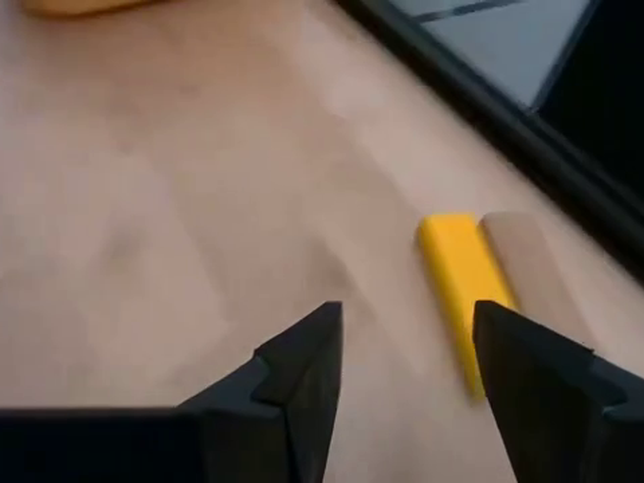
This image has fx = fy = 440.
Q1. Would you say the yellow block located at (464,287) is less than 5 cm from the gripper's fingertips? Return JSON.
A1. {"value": false}

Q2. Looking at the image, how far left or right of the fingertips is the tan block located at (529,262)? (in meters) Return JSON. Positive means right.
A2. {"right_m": 0.055}

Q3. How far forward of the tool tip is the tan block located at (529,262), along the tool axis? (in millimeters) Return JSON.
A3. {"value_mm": 69}

